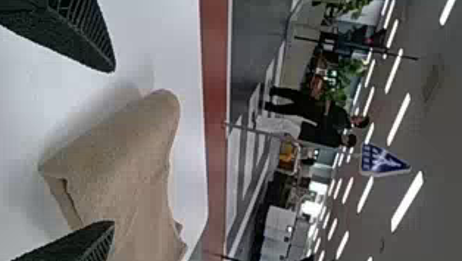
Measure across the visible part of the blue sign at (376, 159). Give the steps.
Real size ≈ 41.1 cm
Edges: (361, 159), (400, 159)
Apparent size = 400 - 361 = 39 px
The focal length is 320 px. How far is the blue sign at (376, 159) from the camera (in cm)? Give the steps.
Depth = focal length * real size / apparent size = 320 * 41.1 / 39 = 337.2 cm
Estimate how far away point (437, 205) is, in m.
4.042
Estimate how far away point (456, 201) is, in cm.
357.5
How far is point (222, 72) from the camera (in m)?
3.283
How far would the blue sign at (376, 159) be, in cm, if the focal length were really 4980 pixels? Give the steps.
Depth = focal length * real size / apparent size = 4980 * 41.1 / 39 = 5248.2 cm
